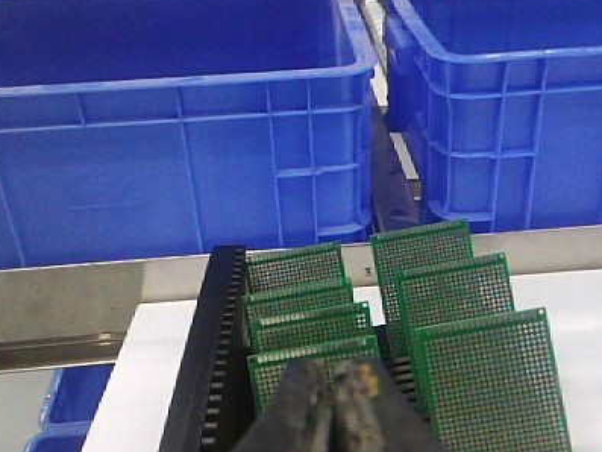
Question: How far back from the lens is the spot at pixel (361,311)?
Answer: 14.4 inches

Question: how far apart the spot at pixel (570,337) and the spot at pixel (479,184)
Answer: 5.6 inches

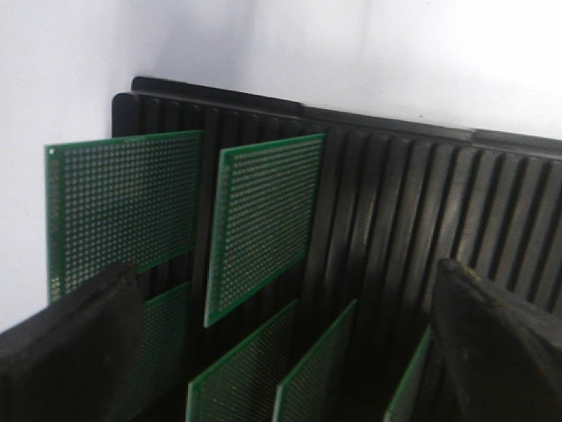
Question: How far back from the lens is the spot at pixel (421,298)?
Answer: 8.0 inches

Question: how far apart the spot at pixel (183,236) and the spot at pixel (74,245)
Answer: 2.3 inches

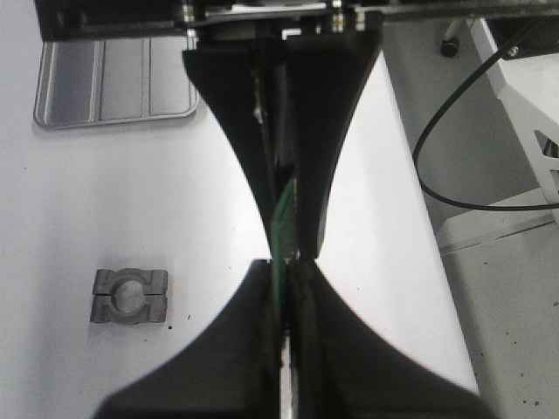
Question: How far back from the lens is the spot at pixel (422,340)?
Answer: 12.2 inches

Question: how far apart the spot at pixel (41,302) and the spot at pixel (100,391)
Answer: 3.2 inches

